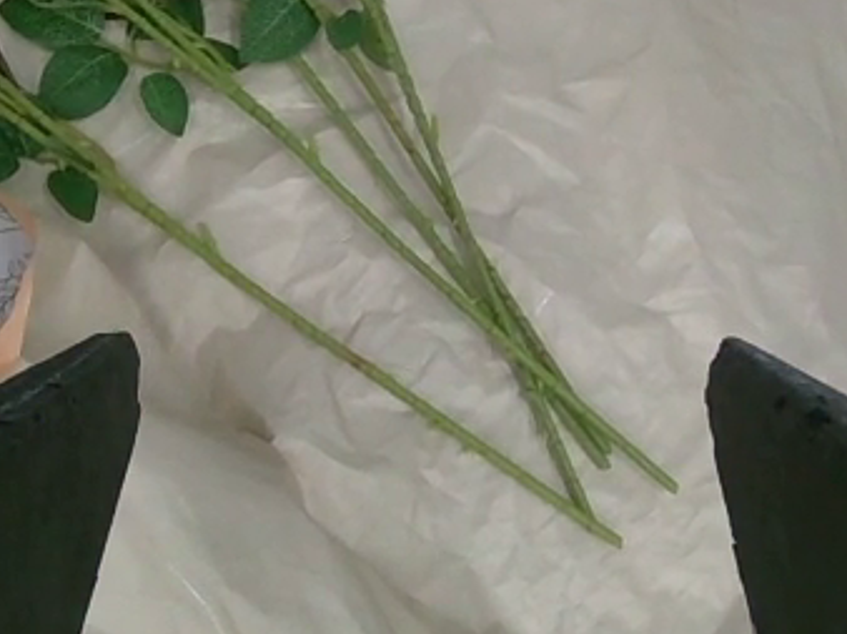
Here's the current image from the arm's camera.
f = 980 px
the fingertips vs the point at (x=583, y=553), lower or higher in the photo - higher
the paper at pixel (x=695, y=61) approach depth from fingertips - 299 mm
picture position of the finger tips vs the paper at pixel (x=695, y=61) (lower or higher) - lower
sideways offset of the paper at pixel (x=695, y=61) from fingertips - 132 mm right
